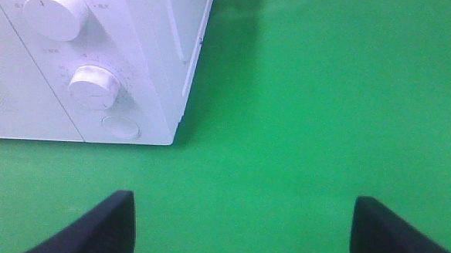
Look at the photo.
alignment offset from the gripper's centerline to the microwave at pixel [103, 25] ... 100 millimeters left and 36 millimeters up
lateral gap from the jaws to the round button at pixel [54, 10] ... 122 millimeters left
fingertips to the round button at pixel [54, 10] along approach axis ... 164 millimeters
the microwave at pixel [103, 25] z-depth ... 281 millimeters
